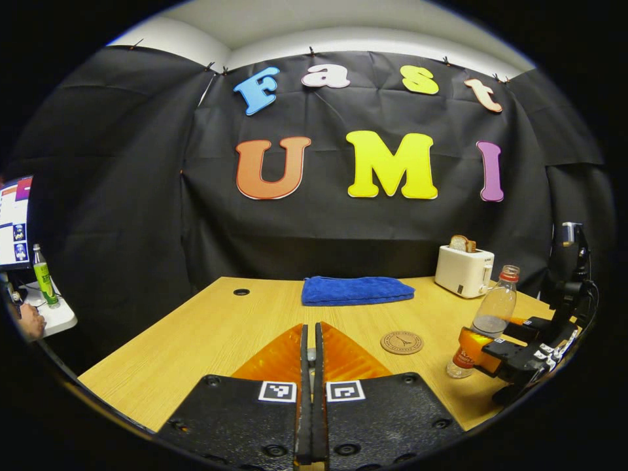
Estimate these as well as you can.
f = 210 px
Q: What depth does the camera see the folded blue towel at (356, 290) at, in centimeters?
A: 57.5 centimeters, roughly.
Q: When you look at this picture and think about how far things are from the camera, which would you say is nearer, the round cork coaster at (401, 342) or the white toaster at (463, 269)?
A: Pretty sure it's the round cork coaster.
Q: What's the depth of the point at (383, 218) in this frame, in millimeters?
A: About 708 millimeters.
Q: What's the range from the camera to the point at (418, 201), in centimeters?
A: It's about 68.4 centimeters away.
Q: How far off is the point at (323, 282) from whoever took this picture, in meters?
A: It's roughly 0.636 meters from the lens.
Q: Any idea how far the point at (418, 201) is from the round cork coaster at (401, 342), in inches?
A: Around 21.7 inches.
